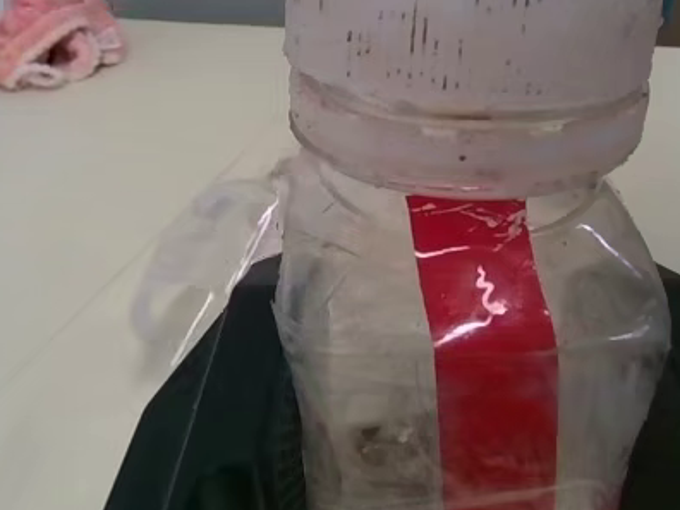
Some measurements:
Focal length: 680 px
[request] Estimate the distance from the camera to the bottle at pixel column 466, row 356. Reply in plain English.
[reply] By my estimate, the bottle at pixel column 466, row 356 is 6.0cm from the camera.
[request] Estimate the distance from the camera to the red label strip at pixel column 488, row 392. Reply in plain English.
[reply] By my estimate, the red label strip at pixel column 488, row 392 is 6.1cm from the camera.
[request] Estimate the distance from the camera to pixel column 418, row 476. Reply in plain English.
[reply] By my estimate, pixel column 418, row 476 is 6.7cm from the camera.
[request] Estimate the distance from the camera to pixel column 497, row 35. Reply in plain English.
[reply] By my estimate, pixel column 497, row 35 is 5.3cm from the camera.
[request] Estimate the distance from the camera to pixel column 349, row 38. Reply in plain English.
[reply] By my estimate, pixel column 349, row 38 is 5.7cm from the camera.
[request] Estimate the distance from the camera to pixel column 471, row 191. Reply in plain English.
[reply] By my estimate, pixel column 471, row 191 is 6.0cm from the camera.
[request] Is pixel column 45, row 416 out past 70cm from the camera? Yes or no?
[reply] No
